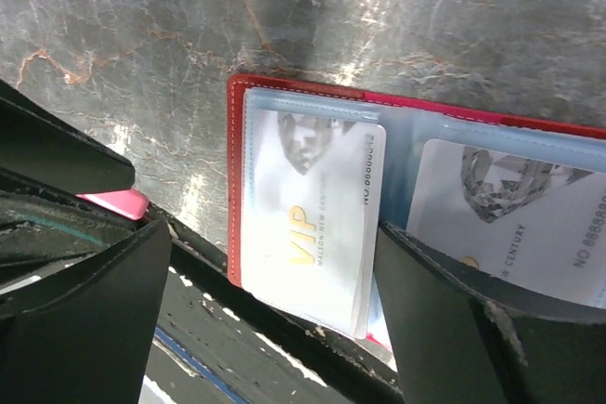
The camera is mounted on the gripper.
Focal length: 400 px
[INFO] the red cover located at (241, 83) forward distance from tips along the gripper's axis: 56mm
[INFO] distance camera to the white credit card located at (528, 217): 114mm
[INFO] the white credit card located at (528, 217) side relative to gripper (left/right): right
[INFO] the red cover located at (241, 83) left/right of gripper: left
